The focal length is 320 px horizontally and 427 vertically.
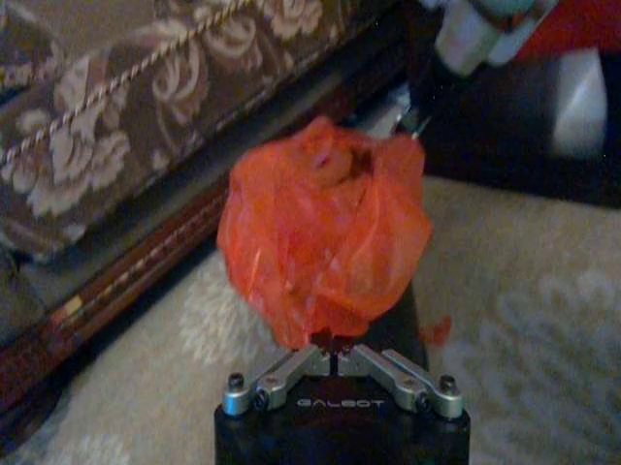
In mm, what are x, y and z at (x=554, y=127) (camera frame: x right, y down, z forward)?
(469, -160, 618)

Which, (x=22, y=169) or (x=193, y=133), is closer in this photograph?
(x=22, y=169)

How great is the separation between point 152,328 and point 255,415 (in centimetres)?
80.5

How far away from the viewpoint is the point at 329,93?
1083 mm

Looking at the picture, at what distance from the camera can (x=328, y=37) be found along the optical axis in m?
0.936

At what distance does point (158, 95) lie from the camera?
68.1 centimetres

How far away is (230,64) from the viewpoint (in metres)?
0.769

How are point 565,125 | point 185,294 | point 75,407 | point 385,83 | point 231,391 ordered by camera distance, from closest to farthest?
point 231,391, point 565,125, point 75,407, point 185,294, point 385,83

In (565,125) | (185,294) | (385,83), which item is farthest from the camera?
(385,83)

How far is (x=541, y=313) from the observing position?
50.2 centimetres

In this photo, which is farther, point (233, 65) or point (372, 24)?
point (372, 24)

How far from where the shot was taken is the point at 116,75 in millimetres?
643

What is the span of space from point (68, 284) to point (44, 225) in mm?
149

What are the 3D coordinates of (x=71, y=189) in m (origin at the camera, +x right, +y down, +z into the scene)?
(-0.468, -0.067, 0.601)

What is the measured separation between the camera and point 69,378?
791mm

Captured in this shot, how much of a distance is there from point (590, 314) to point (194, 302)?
0.818 meters

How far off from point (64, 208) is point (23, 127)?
0.123m

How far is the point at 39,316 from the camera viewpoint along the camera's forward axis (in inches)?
26.28

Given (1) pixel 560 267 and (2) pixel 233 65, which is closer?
(1) pixel 560 267

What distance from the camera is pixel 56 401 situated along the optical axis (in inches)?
29.27

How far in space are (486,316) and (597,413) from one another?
16.4 centimetres

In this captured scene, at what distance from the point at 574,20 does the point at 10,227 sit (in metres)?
1.003

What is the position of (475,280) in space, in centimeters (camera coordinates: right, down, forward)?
(29.8, 6.2, 58.7)
